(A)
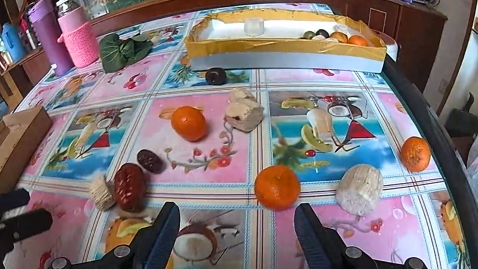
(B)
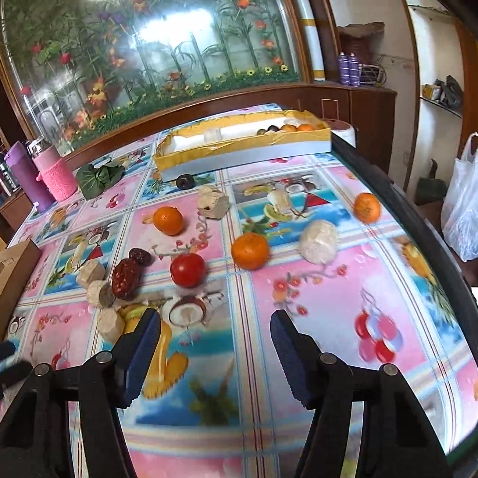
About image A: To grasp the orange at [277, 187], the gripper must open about 3.4 cm.
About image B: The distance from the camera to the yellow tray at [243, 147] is 31.0 cm.
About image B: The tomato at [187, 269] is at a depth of 19.1 cm.
